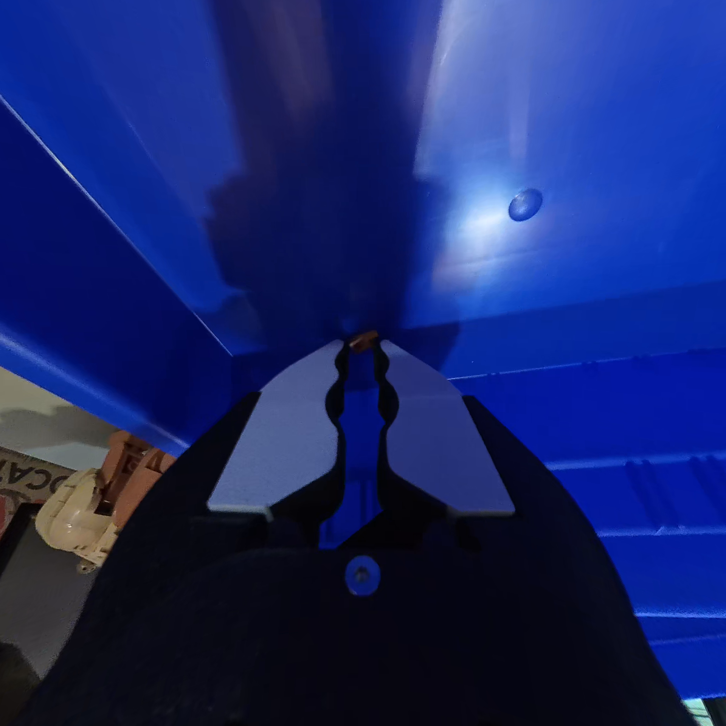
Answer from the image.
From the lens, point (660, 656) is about 22 cm away.
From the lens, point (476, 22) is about 6 cm away.
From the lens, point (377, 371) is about 12 cm away.
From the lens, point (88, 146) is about 8 cm away.
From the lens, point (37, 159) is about 8 cm away.
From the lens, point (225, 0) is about 6 cm away.
